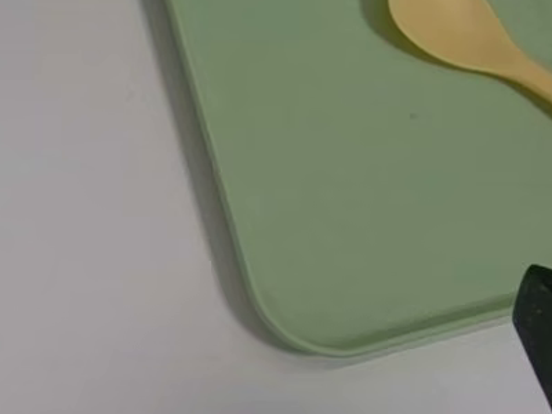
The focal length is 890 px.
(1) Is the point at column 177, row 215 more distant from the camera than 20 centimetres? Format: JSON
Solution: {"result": true}
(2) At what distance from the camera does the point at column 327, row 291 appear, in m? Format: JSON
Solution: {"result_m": 0.346}
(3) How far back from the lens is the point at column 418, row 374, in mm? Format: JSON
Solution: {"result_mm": 350}
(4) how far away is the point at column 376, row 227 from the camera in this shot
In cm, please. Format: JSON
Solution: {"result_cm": 35.9}
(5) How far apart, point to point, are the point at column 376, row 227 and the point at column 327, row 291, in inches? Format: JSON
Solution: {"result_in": 1.3}
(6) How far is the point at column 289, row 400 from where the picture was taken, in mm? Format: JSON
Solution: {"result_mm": 333}
